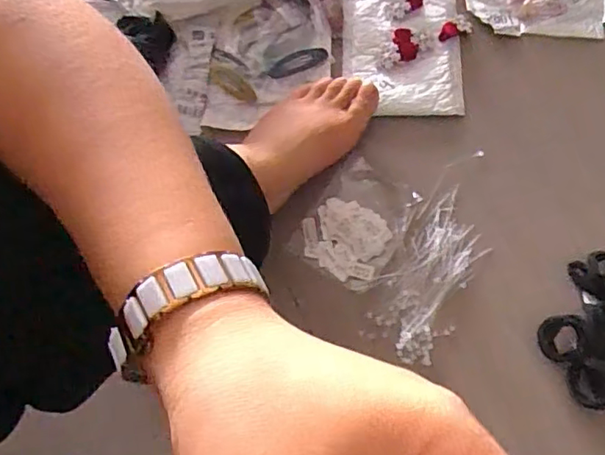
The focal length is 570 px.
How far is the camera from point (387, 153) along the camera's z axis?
548 mm

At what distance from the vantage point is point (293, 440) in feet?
0.445

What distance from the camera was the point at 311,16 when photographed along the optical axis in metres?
0.609

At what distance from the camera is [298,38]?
0.595 metres

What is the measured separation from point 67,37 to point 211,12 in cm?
43.2

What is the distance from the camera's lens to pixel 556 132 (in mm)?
562

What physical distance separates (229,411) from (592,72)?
58.5 cm

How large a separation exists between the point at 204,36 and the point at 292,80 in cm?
11.6

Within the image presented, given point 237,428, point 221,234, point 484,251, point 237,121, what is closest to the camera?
point 237,428

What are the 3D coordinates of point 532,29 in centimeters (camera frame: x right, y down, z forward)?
(25.2, -21.7, 60.4)

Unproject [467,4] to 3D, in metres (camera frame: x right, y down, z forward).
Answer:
(0.180, -0.243, 0.606)

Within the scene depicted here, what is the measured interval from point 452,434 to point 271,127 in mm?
440

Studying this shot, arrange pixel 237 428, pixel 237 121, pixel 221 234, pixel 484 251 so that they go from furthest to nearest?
1. pixel 237 121
2. pixel 484 251
3. pixel 221 234
4. pixel 237 428

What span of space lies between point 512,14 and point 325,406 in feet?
1.931

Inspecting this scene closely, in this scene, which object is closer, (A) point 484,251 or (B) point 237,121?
(A) point 484,251

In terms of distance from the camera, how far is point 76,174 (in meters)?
0.193

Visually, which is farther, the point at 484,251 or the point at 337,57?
the point at 337,57

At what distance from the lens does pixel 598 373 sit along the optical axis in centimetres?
45.9

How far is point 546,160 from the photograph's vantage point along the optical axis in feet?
1.816

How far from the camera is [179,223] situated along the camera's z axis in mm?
179

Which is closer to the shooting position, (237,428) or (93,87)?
(237,428)

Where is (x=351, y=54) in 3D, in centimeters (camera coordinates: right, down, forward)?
(5.2, -18.3, 59.7)

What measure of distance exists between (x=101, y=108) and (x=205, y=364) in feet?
0.334
